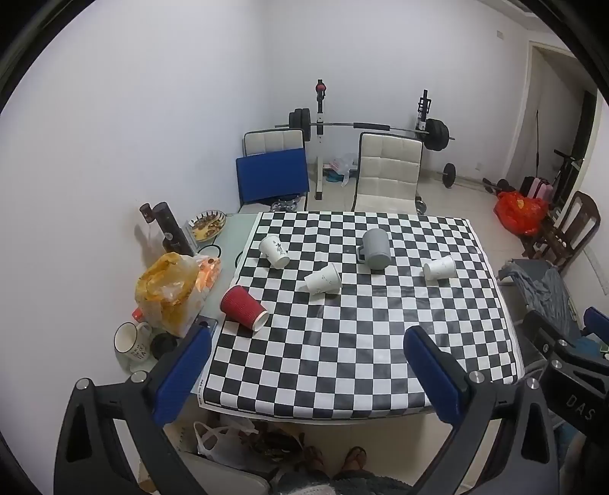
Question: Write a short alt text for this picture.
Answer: Wide-angle view past black and blue gripper arms toward tipped-over cups on a checked table, with a barbell in the background.

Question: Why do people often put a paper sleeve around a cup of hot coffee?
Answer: The sleeve insulates the cup so that it doesn't burn the hand holding it.

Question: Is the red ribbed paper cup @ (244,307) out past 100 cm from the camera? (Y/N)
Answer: N

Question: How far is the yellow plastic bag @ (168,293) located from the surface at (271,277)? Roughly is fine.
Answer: approximately 34 cm

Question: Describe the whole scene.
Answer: Several cups and a gray mug are spread over a table with a black and white checked cover, and most of the cups are lying on their sides. Bags and other odds and ends are crowded along the left side, while chairs and a barbell on a rack stand behind the table. Black gripper arms with blue pads reach in from the bottom of the view.

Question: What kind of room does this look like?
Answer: It looks like a white-walled room in a home, with a table in the middle and weightlifting equipment at the back.

